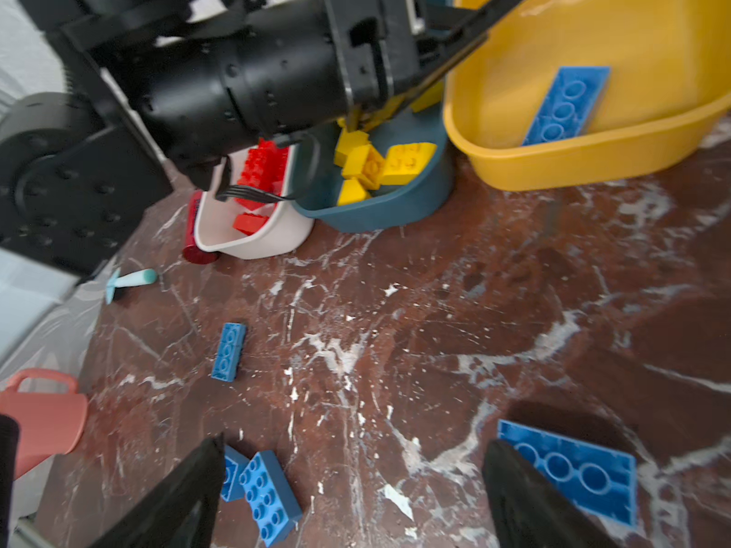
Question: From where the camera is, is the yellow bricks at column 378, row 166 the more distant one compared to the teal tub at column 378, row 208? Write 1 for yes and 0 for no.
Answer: 1

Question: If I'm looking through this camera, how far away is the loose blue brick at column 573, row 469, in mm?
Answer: 178mm

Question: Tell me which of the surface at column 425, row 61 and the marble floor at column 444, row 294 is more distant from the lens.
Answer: The marble floor at column 444, row 294

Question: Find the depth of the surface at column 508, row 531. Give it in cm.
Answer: 8.3cm

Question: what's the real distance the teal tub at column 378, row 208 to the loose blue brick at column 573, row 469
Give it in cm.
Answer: 20.4cm

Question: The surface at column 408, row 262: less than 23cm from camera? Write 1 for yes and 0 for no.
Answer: 0

